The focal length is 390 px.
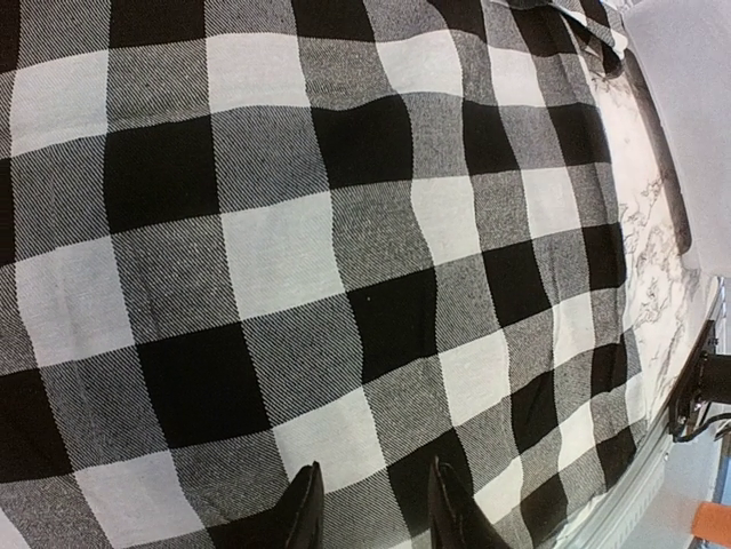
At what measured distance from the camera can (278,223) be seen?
134 mm

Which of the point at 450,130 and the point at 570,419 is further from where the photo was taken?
the point at 570,419

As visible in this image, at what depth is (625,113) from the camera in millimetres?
285

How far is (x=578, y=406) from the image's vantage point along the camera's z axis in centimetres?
22.1

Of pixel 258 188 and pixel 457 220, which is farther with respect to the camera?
pixel 457 220

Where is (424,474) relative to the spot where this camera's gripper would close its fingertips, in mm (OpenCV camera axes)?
(22, 33, 66)

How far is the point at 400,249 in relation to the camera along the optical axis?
0.157 meters

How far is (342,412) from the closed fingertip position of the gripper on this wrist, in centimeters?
5.1

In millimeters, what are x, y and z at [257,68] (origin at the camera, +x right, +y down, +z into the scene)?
(-46, -85, 132)

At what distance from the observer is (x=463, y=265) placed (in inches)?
6.87

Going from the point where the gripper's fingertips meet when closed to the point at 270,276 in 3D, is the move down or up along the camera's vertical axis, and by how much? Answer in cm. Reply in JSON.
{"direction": "up", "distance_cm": 5.5}

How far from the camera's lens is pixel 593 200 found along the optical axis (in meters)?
0.209

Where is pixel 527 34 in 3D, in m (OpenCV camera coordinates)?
(0.103, -0.164, 0.207)

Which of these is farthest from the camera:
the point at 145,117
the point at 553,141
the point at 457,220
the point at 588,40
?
the point at 588,40

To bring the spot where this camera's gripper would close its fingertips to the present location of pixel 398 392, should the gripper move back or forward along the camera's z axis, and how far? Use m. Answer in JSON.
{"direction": "forward", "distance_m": 0.063}

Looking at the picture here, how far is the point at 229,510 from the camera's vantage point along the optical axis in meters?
0.121

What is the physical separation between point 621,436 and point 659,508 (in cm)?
27.6

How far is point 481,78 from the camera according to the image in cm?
19.0

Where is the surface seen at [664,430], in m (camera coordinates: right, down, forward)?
(0.322, 0.164, 0.320)

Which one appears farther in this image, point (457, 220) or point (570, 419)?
point (570, 419)

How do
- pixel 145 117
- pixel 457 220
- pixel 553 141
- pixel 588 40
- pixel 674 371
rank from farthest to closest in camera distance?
pixel 674 371
pixel 588 40
pixel 553 141
pixel 457 220
pixel 145 117

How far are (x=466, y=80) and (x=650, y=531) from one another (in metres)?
0.548

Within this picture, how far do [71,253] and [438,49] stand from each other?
0.187 meters

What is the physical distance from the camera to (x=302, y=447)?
0.135 meters

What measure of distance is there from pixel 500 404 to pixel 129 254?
0.180 meters

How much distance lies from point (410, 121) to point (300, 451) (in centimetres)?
14.5

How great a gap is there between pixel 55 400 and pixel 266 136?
0.405 feet
